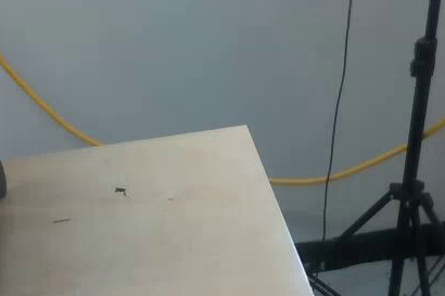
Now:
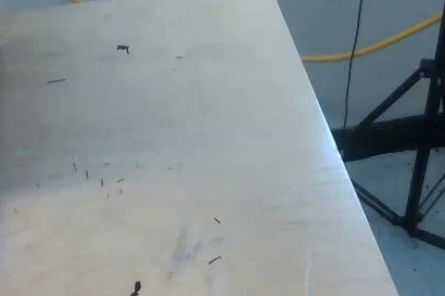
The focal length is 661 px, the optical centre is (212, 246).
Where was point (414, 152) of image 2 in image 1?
[390, 262]
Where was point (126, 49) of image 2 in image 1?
[123, 191]
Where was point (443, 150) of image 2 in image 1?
[416, 262]
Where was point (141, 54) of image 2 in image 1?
[136, 196]
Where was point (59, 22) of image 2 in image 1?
[63, 166]
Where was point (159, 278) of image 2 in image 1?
out of view
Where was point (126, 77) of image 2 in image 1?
[122, 217]
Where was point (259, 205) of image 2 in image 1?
out of view
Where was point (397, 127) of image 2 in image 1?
[374, 240]
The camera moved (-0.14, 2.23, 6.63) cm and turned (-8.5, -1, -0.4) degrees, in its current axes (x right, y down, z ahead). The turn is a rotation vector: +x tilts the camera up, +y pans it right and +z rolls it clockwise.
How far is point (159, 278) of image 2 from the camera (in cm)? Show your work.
Match in image 1: out of view, so can't triangulate
Estimated depth ≈ 43.9 cm
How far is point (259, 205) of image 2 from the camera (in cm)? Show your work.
Match in image 1: out of view, so can't triangulate
Estimated depth ≈ 47.9 cm
